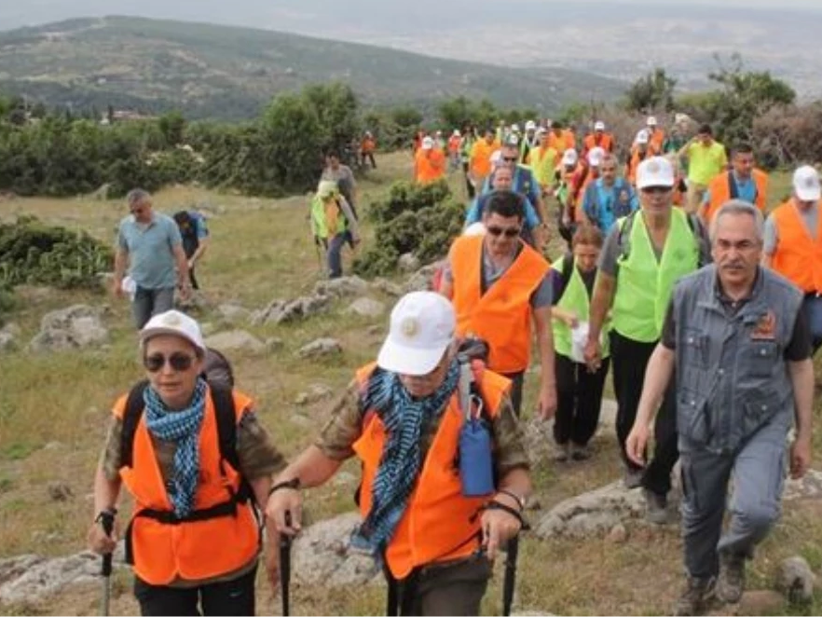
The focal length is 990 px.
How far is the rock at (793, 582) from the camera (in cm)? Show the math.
Endpoints: (795, 555), (795, 602)
Real span ~ 22.5 cm
Apparent span = 602 - 555 = 47 px
Depth = focal length * real span / apparent span = 990 * 22.5 / 47 = 473.9 cm
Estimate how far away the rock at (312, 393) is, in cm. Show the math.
Endpoints: (294, 403), (328, 386)
Real span ~ 34.0 cm
Apparent span = sqrt((328 - 294)**2 + (403 - 386)**2) = 38 px
Depth = focal length * real span / apparent span = 990 * 34.0 / 38 = 885.8 cm
